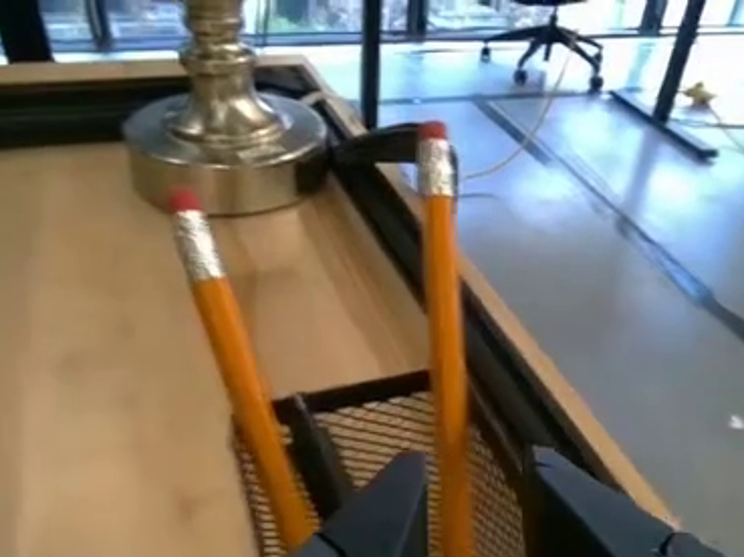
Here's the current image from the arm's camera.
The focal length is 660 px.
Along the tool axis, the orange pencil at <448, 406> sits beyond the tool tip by 13 mm.
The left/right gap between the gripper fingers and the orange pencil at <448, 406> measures 6 mm to the left.
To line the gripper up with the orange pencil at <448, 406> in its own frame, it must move 7 mm up.
